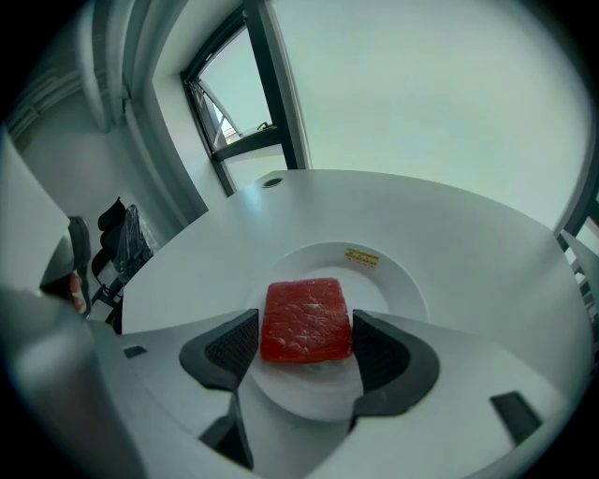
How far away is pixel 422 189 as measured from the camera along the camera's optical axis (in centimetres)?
23.4

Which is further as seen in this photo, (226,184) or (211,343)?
(226,184)

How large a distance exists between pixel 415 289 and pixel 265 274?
15.0 centimetres

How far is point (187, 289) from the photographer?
0.553 feet

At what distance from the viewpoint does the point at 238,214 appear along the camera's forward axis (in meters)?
0.299

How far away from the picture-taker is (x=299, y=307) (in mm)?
111

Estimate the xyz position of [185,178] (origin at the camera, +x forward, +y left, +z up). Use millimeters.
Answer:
(1075, 1099, 589)

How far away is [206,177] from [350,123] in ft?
4.031

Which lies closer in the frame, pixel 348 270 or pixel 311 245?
pixel 348 270

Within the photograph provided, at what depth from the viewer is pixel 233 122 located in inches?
38.87

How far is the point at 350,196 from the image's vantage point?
0.839ft

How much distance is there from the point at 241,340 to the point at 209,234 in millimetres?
264

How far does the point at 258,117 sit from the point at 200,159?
2.030 feet

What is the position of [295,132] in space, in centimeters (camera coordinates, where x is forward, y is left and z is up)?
(62.1, 2.7, 54.7)

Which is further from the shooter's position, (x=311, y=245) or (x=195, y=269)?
(x=195, y=269)

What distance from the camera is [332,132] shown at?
0.585 meters

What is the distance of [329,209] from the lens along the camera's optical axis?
0.238 meters

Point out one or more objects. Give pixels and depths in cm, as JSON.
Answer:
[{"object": "round white plate", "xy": [414, 290], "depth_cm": 10.3}, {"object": "yellow sticker", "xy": [361, 258], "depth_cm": 14.1}]
